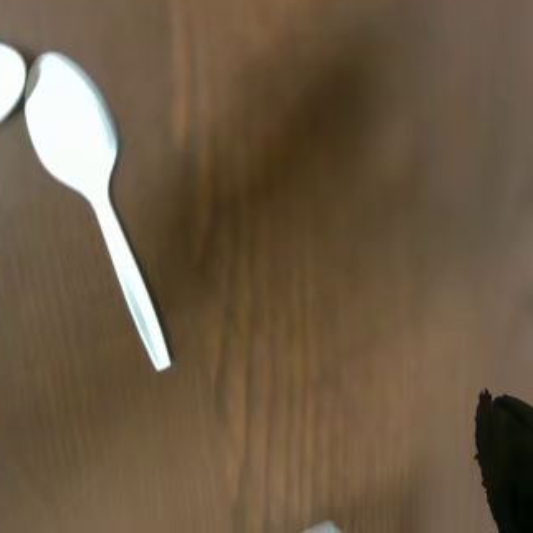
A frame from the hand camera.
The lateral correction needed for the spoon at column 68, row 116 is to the left.
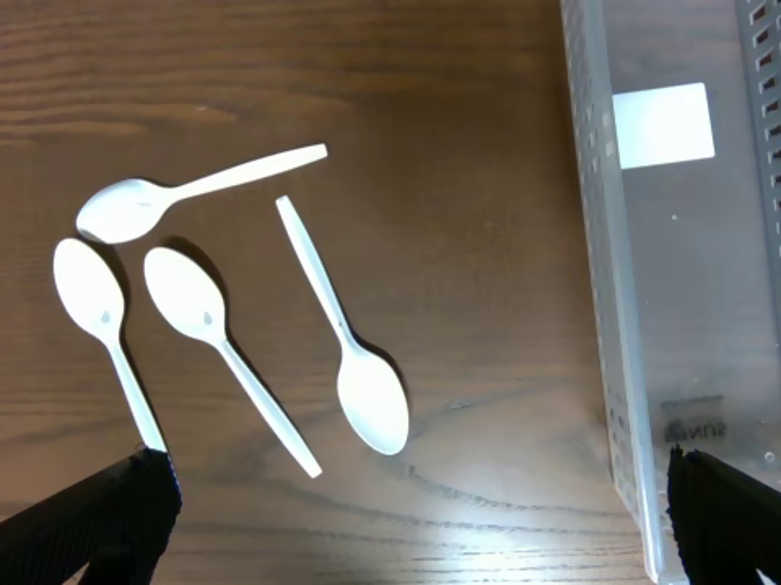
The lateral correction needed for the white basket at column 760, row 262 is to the right.
